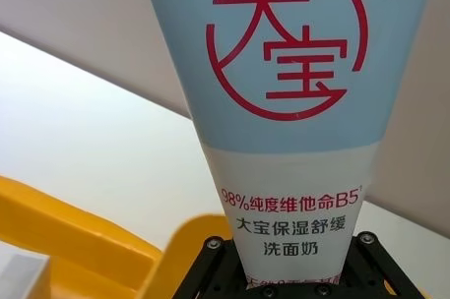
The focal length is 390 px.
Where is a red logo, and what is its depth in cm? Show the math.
Position in the image: (313, 89)
Edges: (206, 36), (367, 36)
Span in pixels = 367 − 206 = 161 px
True span ≈ 3.1 cm
Distance = focal length × true span ÷ span in pixels = 390 × 3.1 ÷ 161 = 7.5 cm
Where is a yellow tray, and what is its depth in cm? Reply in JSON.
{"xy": [112, 279], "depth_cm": 30.9}
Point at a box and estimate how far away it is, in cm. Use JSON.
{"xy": [5, 283], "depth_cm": 20.2}
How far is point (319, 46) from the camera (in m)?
0.075
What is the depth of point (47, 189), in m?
0.344
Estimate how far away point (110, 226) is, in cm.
27.2
